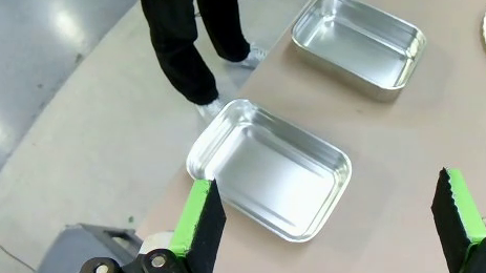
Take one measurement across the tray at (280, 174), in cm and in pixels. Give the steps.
True size ≈ 13.0 cm
Edge pixels: (242, 212), (293, 126)
Apparent size = √((293 − 242)² + (212 − 126)²) = 100 px
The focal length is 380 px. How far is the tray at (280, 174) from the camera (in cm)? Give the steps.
Depth = focal length × true size / apparent size = 380 × 13.0 / 100 = 49.4 cm
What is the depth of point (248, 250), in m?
0.448
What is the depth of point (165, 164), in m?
1.437
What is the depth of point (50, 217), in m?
1.285
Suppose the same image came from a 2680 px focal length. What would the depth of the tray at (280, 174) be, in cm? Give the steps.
Depth = focal length × true size / apparent size = 2680 × 13.0 / 100 = 348.4 cm
